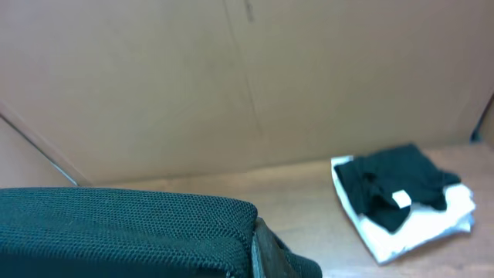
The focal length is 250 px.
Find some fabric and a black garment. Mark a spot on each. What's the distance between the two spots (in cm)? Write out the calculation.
Fabric: pixel (431, 224), depth ≈ 55.2 cm
Black garment: pixel (397, 169), depth ≈ 63.4 cm
Offset in the image plane ≈ 11.5 cm
Depth offset = 63.4 - 55.2 = 8.2 cm
Straight-line distance = √(offset in the image plane² + depth offset²) = √(11.5² + 8.2²) = 14.1 cm
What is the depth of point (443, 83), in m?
0.668
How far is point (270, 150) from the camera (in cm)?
87.8
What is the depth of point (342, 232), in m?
0.667
